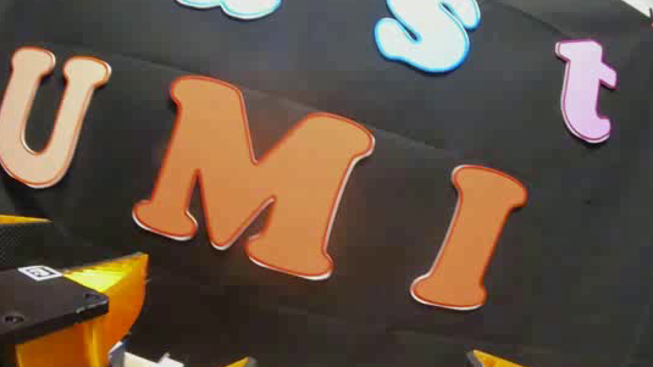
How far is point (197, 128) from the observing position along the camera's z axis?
62.2 centimetres

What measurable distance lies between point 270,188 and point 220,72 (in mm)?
246

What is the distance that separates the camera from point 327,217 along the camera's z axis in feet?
2.059

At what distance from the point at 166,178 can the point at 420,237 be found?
44.5cm

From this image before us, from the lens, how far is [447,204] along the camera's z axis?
64.3 cm

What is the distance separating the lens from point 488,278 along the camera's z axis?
647 millimetres

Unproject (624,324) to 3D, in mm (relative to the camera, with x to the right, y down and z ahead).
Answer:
(671, 367, 640)

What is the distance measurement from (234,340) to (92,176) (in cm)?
43.1

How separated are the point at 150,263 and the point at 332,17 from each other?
1.973 ft

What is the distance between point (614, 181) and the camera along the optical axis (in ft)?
2.183

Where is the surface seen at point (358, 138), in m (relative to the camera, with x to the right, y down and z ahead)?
(0.051, -0.083, 0.630)

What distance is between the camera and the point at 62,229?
63.3 cm

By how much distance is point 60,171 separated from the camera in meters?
0.622

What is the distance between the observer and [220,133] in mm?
622

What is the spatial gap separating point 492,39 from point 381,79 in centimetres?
26.2

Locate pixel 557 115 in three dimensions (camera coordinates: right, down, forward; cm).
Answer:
(45.5, -15.7, 66.8)

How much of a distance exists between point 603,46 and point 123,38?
104.3 cm

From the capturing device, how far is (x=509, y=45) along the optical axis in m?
0.675
